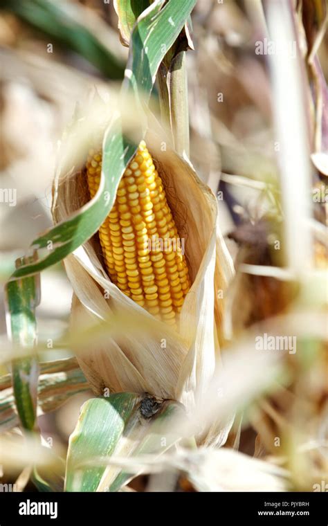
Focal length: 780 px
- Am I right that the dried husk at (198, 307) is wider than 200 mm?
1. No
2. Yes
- 1
